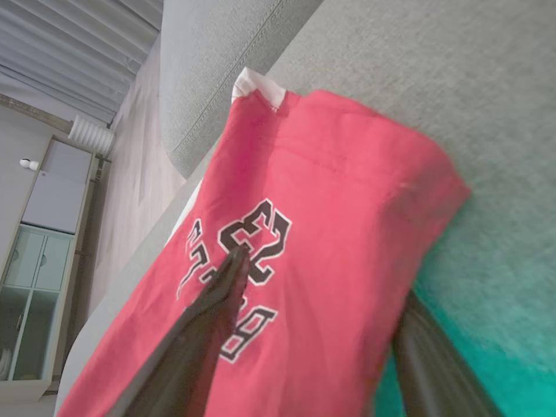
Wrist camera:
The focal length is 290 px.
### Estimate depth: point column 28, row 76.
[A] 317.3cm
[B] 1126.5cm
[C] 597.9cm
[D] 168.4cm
[A] 317.3cm

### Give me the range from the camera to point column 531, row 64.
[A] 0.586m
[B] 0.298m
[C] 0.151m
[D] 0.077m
[D] 0.077m

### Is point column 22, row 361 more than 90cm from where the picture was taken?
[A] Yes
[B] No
[A] Yes

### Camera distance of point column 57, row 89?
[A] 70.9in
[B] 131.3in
[B] 131.3in

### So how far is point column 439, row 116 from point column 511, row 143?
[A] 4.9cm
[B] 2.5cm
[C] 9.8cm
[B] 2.5cm

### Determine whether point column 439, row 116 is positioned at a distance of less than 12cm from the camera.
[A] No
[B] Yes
[B] Yes

